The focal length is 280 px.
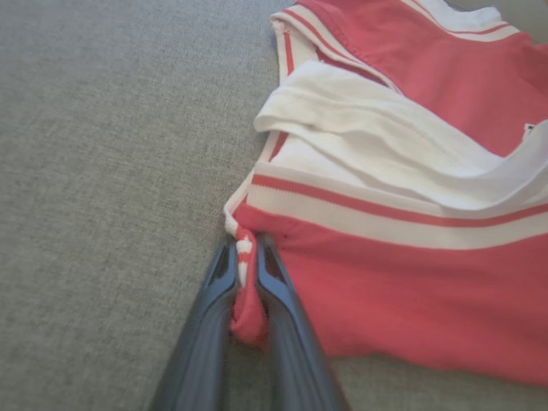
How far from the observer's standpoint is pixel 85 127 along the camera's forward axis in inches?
4.01

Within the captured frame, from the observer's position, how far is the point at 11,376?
6.5 centimetres

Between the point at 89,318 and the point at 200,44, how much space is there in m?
0.134

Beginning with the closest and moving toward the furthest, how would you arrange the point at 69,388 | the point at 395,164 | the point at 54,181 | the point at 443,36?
1. the point at 69,388
2. the point at 54,181
3. the point at 395,164
4. the point at 443,36

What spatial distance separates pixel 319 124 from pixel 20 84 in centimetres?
12.3

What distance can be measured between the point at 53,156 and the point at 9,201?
2.1 cm

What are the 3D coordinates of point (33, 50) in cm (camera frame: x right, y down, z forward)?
(-10.6, -6.9, 11.3)

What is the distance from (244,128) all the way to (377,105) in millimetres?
57

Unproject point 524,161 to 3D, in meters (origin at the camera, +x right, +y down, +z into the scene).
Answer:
(0.097, -0.017, 0.115)

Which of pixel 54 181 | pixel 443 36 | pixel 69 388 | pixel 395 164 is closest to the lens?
pixel 69 388

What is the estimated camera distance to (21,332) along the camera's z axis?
0.228 ft

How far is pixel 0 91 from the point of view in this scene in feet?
0.325

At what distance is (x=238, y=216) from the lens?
99 millimetres

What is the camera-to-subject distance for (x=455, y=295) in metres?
0.106

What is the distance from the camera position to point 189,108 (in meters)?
0.119

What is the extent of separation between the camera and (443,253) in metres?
0.108

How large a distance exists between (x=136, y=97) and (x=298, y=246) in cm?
9.1

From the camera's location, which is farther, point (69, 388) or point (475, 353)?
point (475, 353)

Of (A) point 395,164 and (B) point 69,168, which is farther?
(A) point 395,164

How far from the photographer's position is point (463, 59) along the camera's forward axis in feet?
0.633

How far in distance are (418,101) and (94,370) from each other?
18.2 centimetres

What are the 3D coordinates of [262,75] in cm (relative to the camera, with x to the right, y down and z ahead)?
(-0.6, -6.4, 14.1)
